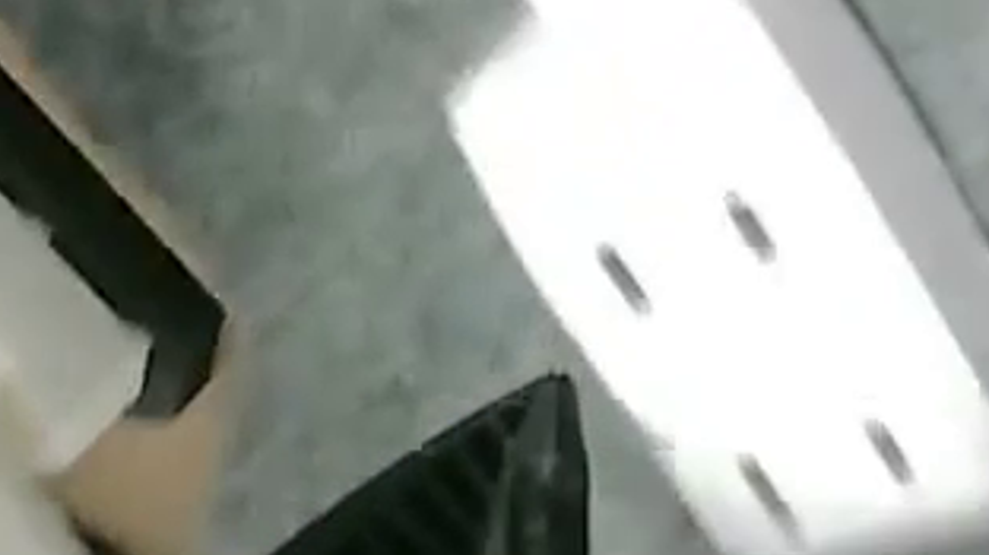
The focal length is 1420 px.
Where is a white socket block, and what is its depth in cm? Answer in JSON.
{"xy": [743, 280], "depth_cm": 12.0}
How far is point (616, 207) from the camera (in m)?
0.121
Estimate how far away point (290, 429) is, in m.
0.162
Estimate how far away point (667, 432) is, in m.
0.133
